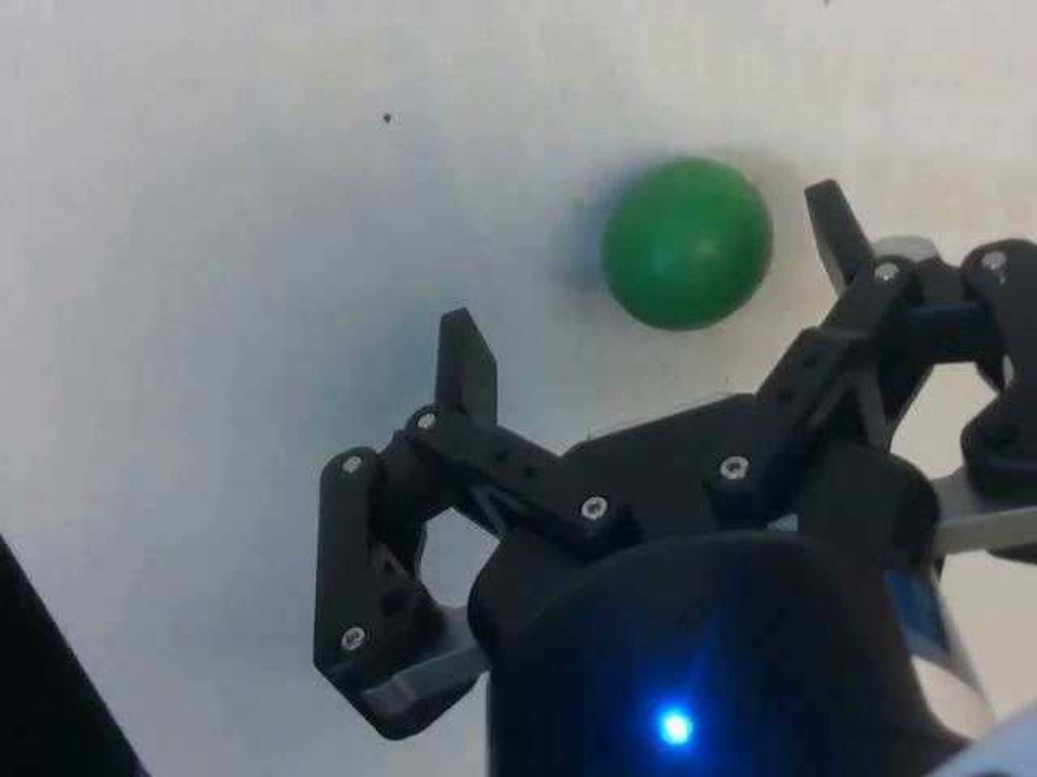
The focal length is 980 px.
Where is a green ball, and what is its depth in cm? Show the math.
Pixel: (686, 246)
Edge pixels: (624, 308), (749, 183)
Apparent span = √((749 - 624)² + (308 - 183)²) = 177 px
Real span ≈ 4.3 cm
Distance = focal length × real span / apparent span = 980 × 4.3 / 177 = 23.8 cm
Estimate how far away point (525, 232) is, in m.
0.282
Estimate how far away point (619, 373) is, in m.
0.313
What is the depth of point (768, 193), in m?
0.271
